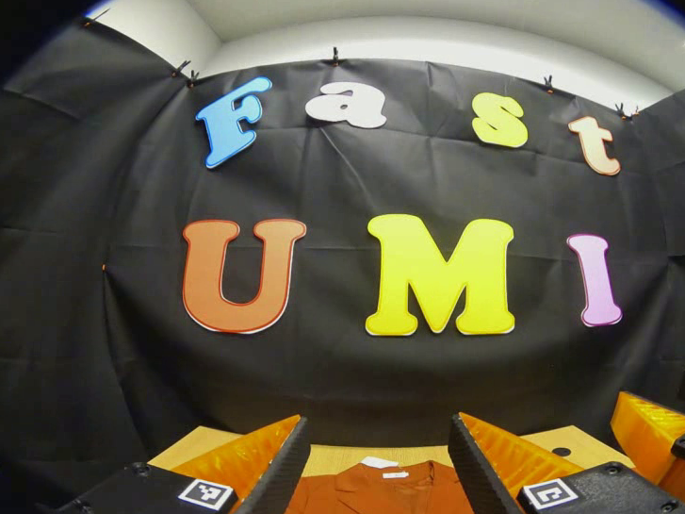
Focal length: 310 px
How far back from the lens is the surface at [450, 396]? Give it in centimeters. Return JSON. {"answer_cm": 60.8}
What is the distance between the surface at [450, 396] and the wooden table seen at [567, 439], measured point to point? Give it in centimeters. Return JSON. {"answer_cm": 39.7}
the camera and the wooden table seen at [567, 439] more than 110 cm apart? Return JSON. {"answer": false}
How far off is the surface at [370, 166] from whoever took this picture? Give it in centimeters. Return JSON. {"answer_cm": 73.1}
The surface at [163, 255] — depth? Give it in centimeters. Return JSON. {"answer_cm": 70.9}
What depth does the camera see the surface at [392, 77] at? Give it in centimeters. Return JSON. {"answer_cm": 81.8}
